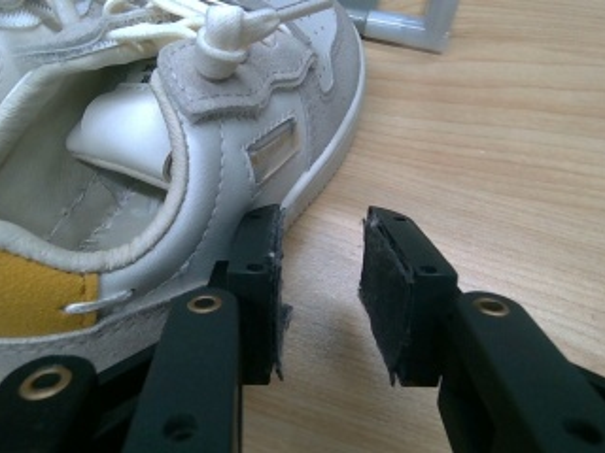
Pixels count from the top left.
Input: What's the spatial distance between the spot at (275, 433) and the spot at (583, 223) in inches? Digits only.
Output: 4.7
Input: What's the spatial distance between the spot at (346, 382) and the spot at (363, 148) in inches? Digits only.
Output: 3.3
Input: What's the spatial distance between the spot at (526, 342) and the spot at (498, 240) in inches? Digits only.
Output: 3.1
Input: How much distance separates the camera from the spot at (507, 87) in inches? Digits only.
Output: 6.8
Input: which one closer to camera, the spot at (498, 240) or the spot at (275, 433)?
Output: spot at (275, 433)
Input: Where along the depth axis is the spot at (583, 223), counting from the camera in inches? Digits only.
Output: 5.5
Input: I need to know if the spot at (346, 382) is closer than 2 inches to the camera.
Output: no
Input: The spot at (526, 342) is how far from the camera in inches? Digits only.
Output: 2.5
